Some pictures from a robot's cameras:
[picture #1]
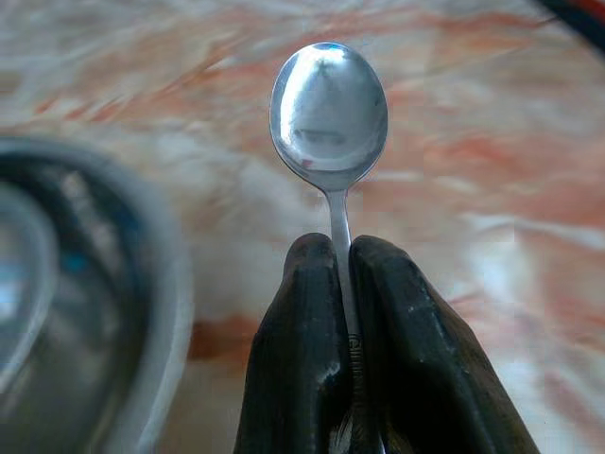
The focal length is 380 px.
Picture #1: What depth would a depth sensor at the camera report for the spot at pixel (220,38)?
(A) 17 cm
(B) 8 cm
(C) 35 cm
C

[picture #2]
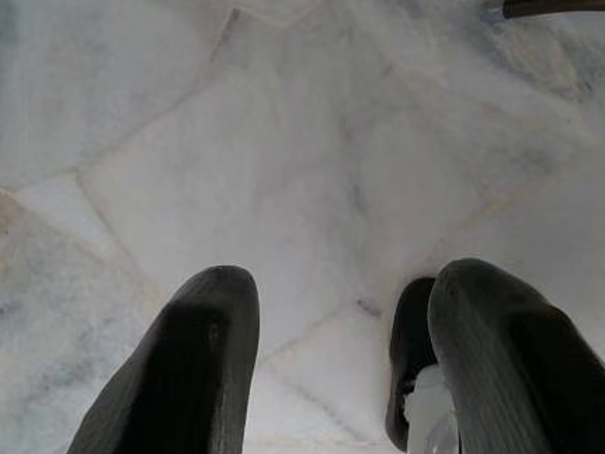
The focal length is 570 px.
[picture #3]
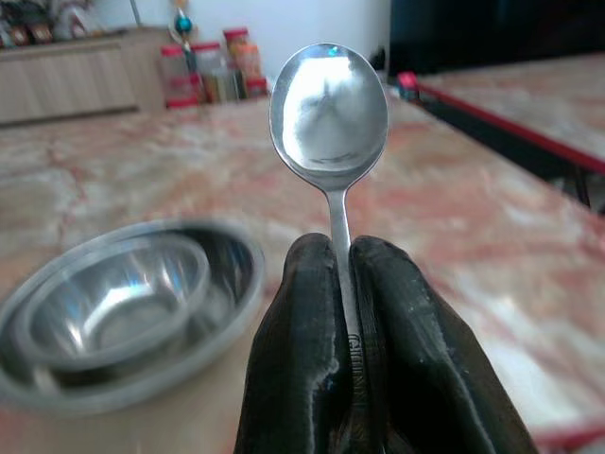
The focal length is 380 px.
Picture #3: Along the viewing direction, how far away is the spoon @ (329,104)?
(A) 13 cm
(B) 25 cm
A

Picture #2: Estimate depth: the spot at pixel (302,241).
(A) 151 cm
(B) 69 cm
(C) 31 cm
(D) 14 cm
B

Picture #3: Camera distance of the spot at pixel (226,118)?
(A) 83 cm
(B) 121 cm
A

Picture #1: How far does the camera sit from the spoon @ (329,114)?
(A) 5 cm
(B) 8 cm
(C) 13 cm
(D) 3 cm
C

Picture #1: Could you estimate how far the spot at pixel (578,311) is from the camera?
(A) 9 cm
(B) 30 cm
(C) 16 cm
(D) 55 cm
C

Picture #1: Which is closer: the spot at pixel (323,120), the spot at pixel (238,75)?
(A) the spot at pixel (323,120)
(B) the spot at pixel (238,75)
A

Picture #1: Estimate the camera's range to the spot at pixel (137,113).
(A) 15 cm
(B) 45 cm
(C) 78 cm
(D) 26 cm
D

